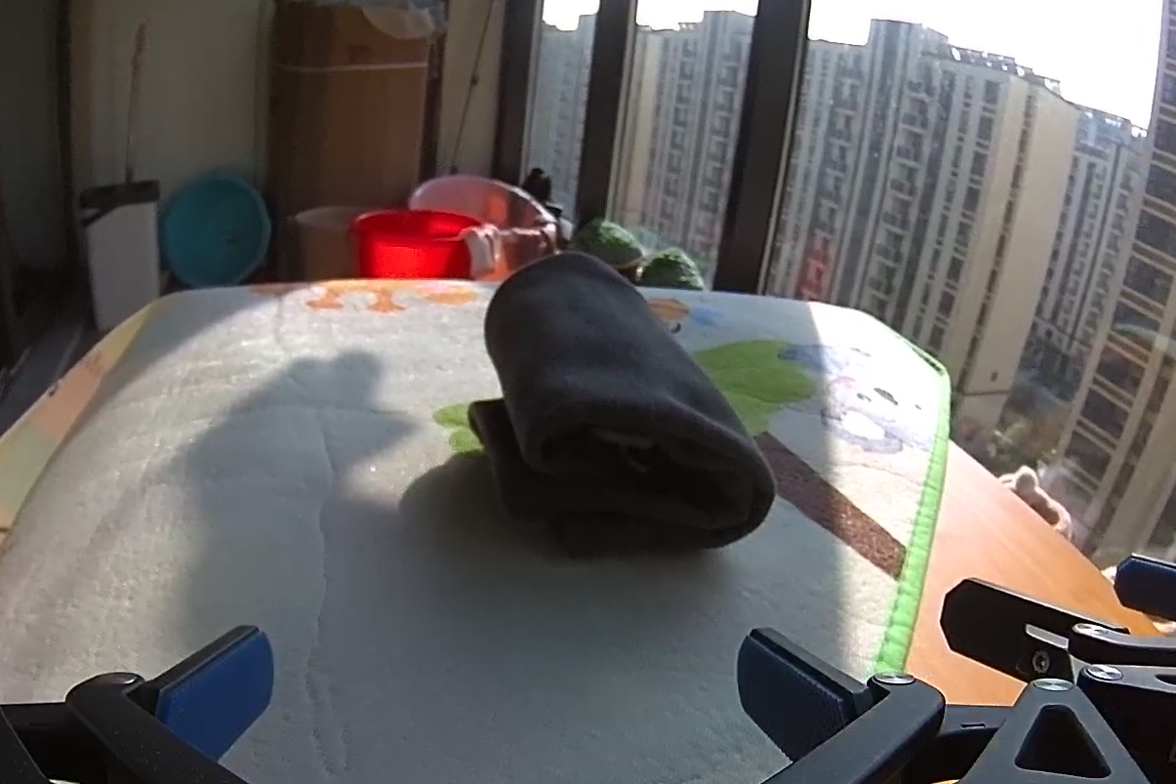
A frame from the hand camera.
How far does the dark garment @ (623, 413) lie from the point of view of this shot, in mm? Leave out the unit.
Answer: 270
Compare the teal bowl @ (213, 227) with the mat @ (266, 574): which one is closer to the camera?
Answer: mat
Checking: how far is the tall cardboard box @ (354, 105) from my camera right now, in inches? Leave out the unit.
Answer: 75.6
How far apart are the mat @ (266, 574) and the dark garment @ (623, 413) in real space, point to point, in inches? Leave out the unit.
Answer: 5.7
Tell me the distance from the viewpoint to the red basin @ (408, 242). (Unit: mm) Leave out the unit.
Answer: 1574
